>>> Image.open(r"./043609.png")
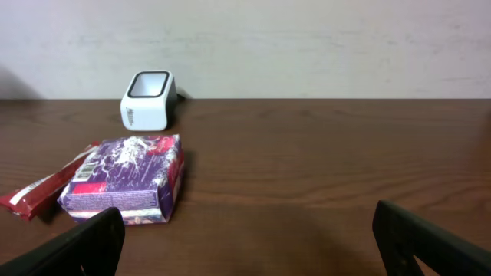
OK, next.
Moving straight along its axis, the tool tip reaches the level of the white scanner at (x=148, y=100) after 372 millimetres.
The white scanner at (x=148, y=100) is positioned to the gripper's left.
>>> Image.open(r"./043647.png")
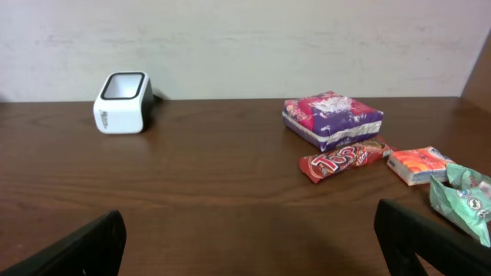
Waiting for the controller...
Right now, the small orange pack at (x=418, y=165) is 347 millimetres from the gripper tips.
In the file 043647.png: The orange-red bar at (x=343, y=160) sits 312 millimetres from the gripper's fingertips.
